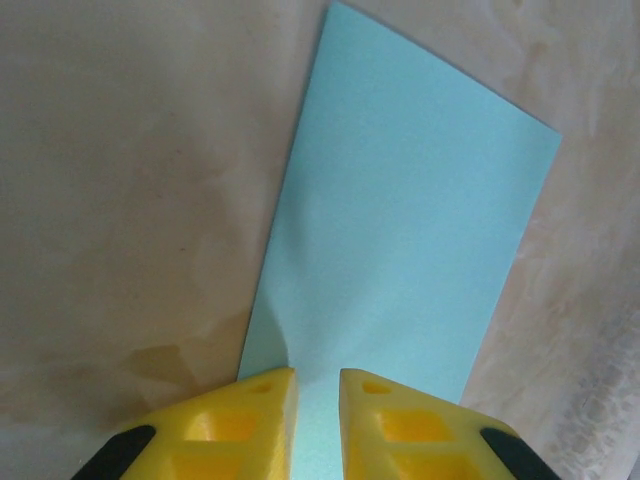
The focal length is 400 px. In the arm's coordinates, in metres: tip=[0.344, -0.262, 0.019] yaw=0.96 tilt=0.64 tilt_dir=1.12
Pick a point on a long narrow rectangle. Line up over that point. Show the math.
Long narrow rectangle: pixel (401, 219)
Spot straight below the gripper: (308, 379)
Gap right in the image ≈ 0.026 m
Gap up in the image ≈ 0.036 m
Image right, in the arm's axes = (cos(yaw), sin(yaw)) = (cos(0.96), sin(0.96)) = (0.574, 0.819)
Image up, in the arm's axes = (-sin(yaw), cos(yaw)) = (-0.819, 0.574)
Move = gap right × image right + gap up × image up = 0.026 × (0.574, 0.819) + 0.036 × (-0.819, 0.574) = (-0.015, 0.042) m
New position = tip + move = (0.344, -0.262) + (-0.015, 0.042) = (0.329, -0.220) m
Length of the move = √((-0.015)² + 0.042²) = 0.045 m
Already lined up (within 0.02 m)? 0.045 ≥ 0.02, so no
